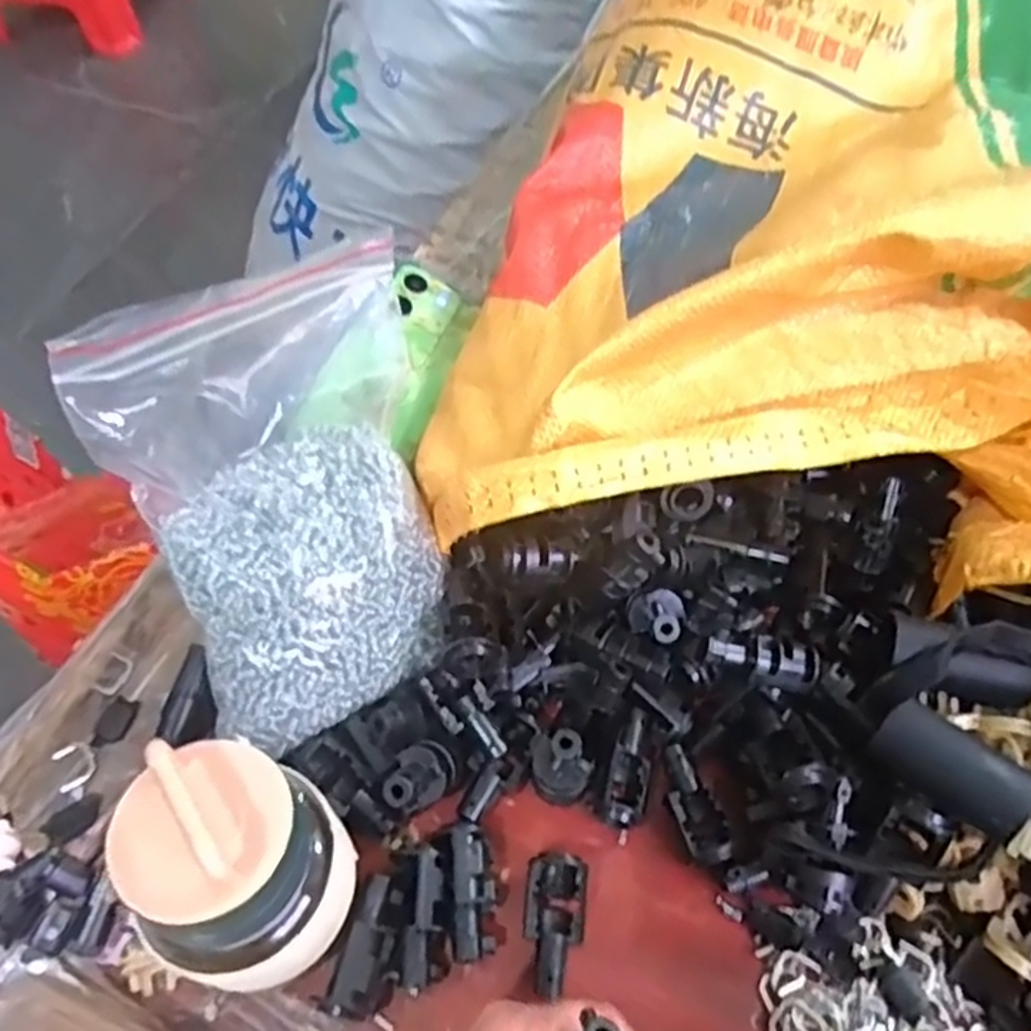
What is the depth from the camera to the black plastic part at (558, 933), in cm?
35.8
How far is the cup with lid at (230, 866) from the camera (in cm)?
30.9
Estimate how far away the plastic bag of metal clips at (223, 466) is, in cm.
36.8
